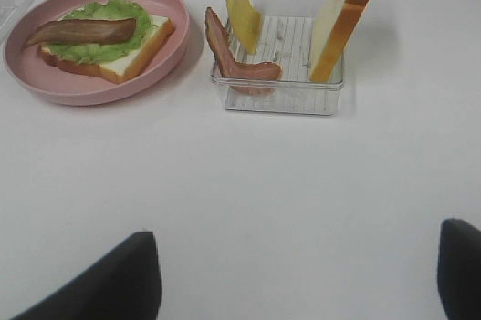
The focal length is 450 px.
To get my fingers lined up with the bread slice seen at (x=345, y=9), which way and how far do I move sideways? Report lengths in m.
0.058 right
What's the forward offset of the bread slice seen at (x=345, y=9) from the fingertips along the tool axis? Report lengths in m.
0.345
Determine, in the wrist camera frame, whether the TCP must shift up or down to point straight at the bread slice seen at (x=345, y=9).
up
